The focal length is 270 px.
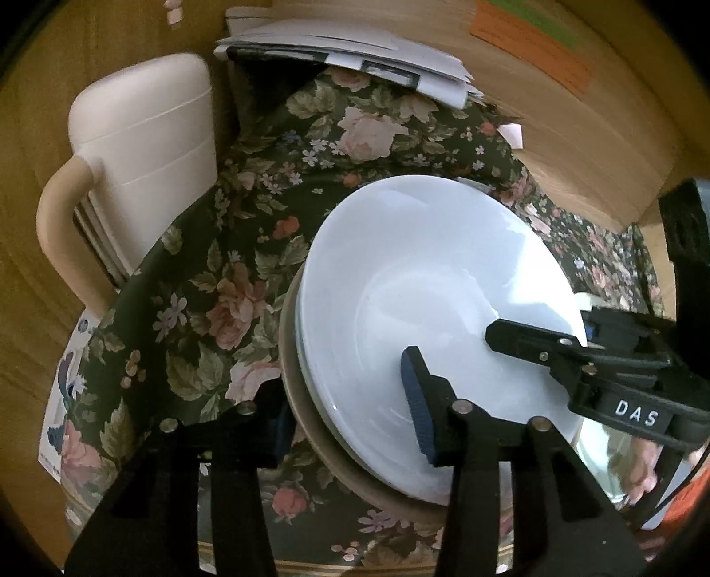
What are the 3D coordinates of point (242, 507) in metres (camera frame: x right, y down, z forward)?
(-0.024, 0.047, 0.040)

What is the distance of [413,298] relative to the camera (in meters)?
0.137

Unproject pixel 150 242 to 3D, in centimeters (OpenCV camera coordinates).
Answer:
(-10.6, -2.3, 11.1)

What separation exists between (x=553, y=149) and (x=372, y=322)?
439mm

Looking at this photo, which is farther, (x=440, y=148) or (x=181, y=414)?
(x=440, y=148)

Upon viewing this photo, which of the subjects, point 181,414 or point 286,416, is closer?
point 286,416

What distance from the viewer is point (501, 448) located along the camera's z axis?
0.060 metres

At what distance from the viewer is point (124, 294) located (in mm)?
86

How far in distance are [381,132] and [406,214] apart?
0.439ft

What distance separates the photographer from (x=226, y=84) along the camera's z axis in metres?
0.196

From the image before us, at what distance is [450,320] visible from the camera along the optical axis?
5.48 inches

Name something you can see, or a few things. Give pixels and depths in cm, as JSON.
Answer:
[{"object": "white ceramic bowl", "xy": [422, 289], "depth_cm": 14.0}, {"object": "cream chair", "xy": [142, 147], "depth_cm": 7.7}]

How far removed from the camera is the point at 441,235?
0.138m

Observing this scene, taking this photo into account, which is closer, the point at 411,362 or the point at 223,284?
the point at 411,362

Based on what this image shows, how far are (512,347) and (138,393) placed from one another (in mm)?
190

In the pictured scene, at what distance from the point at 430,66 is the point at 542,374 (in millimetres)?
219

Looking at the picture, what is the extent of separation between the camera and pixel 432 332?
0.134m

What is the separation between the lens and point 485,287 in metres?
0.146
